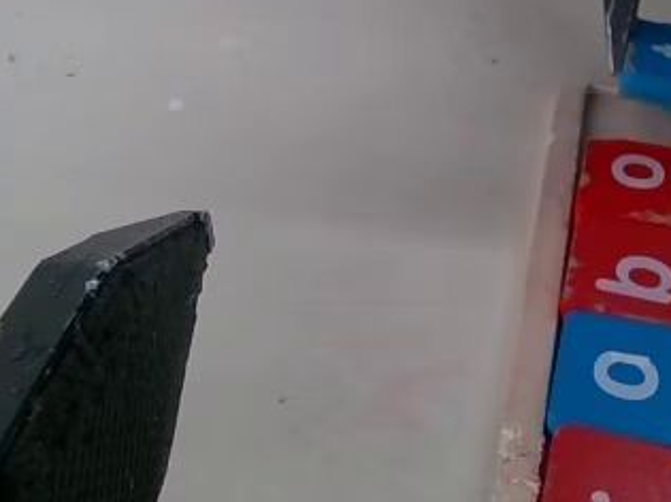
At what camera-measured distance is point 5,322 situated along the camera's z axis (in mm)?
72

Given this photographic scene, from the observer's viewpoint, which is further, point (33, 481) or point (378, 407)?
point (378, 407)

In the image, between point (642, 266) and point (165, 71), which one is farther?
point (165, 71)

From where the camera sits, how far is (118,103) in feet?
0.90

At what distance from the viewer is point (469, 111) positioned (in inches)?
10.24

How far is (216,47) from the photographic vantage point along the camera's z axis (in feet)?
0.96

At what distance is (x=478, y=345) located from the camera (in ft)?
0.67

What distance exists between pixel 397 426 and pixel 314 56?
14.3 cm

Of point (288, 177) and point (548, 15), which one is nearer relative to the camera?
point (288, 177)

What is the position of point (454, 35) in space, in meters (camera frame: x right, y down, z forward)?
(0.042, -0.076, 0.288)

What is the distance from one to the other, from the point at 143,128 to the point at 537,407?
0.15 meters

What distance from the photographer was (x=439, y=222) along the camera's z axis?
0.756 ft

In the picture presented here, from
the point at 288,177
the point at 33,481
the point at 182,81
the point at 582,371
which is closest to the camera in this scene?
the point at 33,481

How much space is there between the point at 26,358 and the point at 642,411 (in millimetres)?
142

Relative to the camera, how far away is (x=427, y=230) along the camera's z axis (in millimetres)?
228

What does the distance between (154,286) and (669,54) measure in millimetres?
192

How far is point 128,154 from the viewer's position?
25.8 cm

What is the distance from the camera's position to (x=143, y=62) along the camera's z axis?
0.947 feet

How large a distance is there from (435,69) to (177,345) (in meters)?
0.20

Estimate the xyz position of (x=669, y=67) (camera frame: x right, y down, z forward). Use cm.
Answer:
(9.5, -5.2, 22.6)

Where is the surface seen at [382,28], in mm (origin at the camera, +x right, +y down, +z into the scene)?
(17, -79, 293)

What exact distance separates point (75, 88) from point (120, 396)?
224 mm

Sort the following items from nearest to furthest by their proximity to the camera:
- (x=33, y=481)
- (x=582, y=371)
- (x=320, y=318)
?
(x=33, y=481)
(x=582, y=371)
(x=320, y=318)
